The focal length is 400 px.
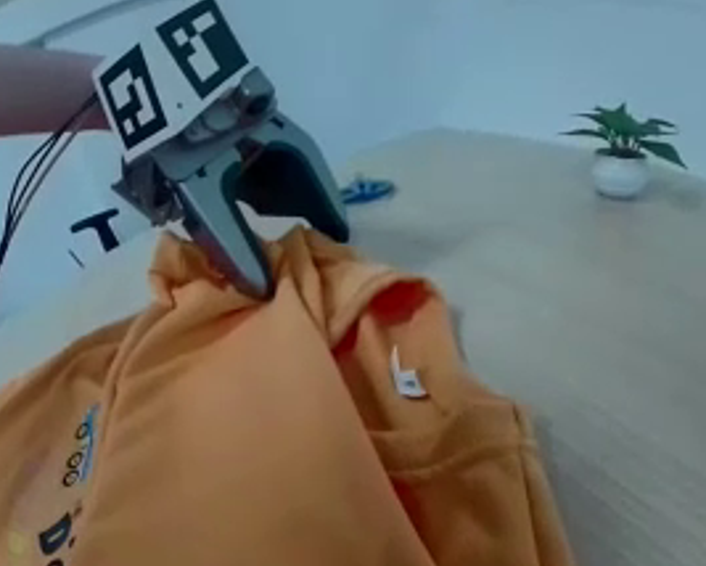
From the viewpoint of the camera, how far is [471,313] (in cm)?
24.1

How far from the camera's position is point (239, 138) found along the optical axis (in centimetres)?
30.6

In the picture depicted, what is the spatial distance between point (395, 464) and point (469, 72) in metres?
0.757

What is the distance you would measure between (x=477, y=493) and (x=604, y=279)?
0.632 feet

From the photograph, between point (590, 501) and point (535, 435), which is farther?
point (535, 435)

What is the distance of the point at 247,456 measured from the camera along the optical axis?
183mm

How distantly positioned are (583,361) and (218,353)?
220 millimetres

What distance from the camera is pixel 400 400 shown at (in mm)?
176

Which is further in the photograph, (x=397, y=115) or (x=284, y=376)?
(x=397, y=115)

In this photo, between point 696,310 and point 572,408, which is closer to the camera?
point 572,408

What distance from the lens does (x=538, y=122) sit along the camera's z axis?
2.035 ft

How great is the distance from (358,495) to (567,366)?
0.397 ft

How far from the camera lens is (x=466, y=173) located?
20.16 inches

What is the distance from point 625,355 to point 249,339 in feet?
0.730

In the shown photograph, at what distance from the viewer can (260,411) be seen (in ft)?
0.671

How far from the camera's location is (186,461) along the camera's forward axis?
19.7cm

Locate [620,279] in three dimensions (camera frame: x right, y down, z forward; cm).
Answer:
(17.5, -1.3, 23.6)

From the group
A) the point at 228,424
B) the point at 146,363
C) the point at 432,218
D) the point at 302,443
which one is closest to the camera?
the point at 302,443

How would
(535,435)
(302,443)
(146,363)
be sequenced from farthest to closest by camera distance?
1. (146,363)
2. (302,443)
3. (535,435)

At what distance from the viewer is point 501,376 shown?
18.6 centimetres

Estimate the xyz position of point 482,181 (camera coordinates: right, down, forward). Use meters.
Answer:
(0.143, -0.124, 0.469)

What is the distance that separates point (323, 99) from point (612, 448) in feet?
4.384

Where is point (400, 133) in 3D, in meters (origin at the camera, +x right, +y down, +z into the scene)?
(0.097, -0.356, 0.999)
